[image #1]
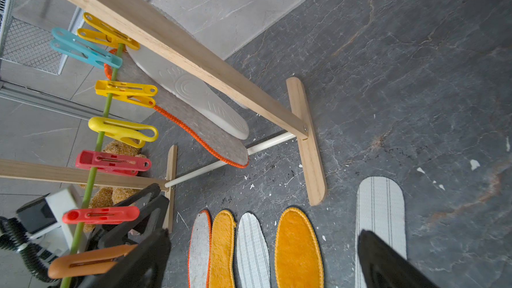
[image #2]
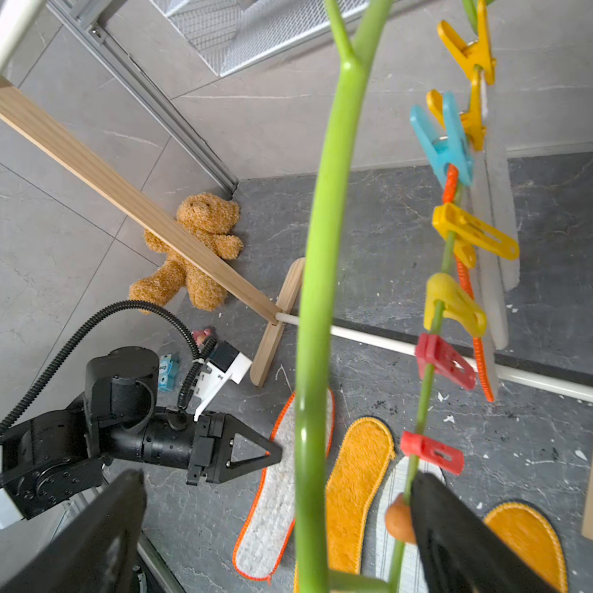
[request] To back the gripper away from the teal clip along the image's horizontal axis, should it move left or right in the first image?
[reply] Right.
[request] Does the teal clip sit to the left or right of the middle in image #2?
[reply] Right.
